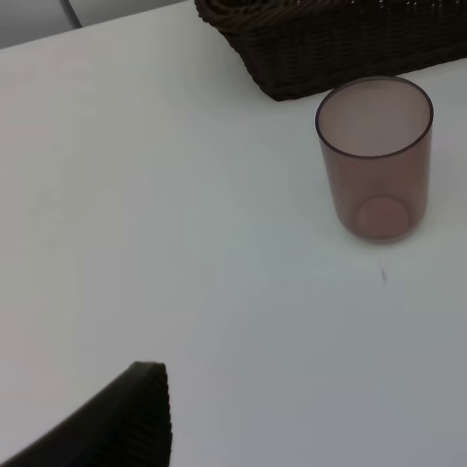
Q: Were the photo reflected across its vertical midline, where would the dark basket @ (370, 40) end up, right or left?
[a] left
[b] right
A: a
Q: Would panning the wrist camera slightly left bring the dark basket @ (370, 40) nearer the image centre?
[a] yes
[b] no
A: b
